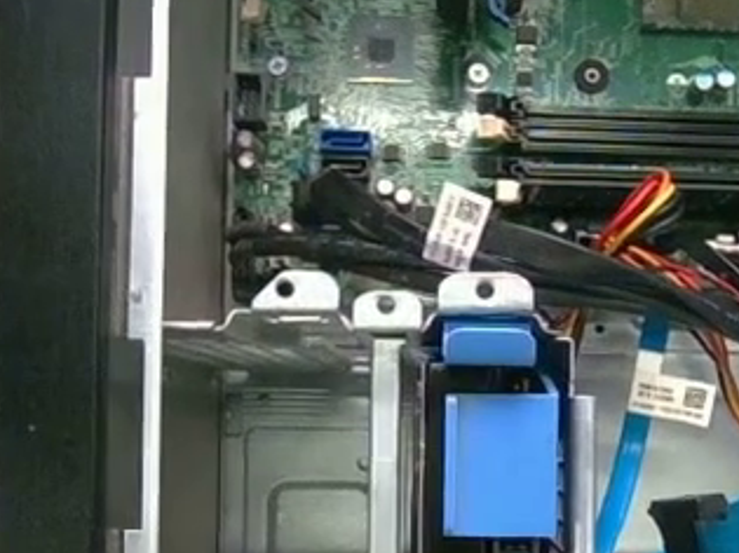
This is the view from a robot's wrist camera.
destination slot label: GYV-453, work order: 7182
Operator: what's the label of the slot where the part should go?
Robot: the part should go in the slot labelled GYV-453.
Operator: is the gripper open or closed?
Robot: can't tell, no gripper is clearly visible
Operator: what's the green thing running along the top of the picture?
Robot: a circuit board
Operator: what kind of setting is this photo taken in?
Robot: it's looking into the inside of an opened desktop computer case.
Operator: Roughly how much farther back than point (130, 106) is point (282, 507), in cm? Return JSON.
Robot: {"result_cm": 15.1}
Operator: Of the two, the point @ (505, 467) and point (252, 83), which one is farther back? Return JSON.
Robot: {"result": "point (252, 83)"}
